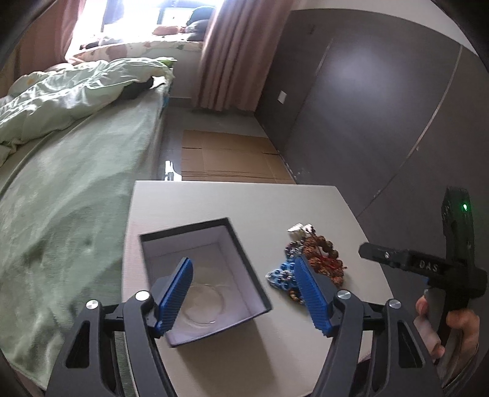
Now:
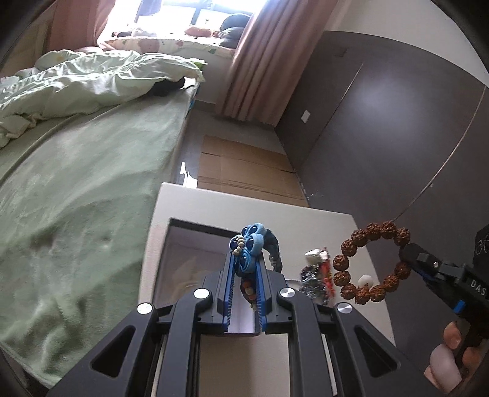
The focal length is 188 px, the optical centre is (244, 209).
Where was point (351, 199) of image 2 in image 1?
[338, 173]
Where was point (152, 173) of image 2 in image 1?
[126, 173]
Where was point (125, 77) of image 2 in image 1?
[94, 87]
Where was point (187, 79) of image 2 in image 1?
[156, 78]
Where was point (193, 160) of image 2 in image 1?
[175, 157]
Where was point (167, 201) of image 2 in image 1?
[143, 198]
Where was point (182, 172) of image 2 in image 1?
[168, 170]
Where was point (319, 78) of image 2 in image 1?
[291, 57]
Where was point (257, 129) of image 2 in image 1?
[236, 117]
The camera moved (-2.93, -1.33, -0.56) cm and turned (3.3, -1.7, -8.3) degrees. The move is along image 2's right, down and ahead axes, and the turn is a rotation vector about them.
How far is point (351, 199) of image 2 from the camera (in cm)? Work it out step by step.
In image 1: (338, 173)
Lens distortion: too large to triangulate
Depth by eye ≈ 82.2 cm
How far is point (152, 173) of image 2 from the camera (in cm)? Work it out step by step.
In image 1: (126, 173)
Lens distortion: too large to triangulate
Depth by eye ≈ 30.9 cm
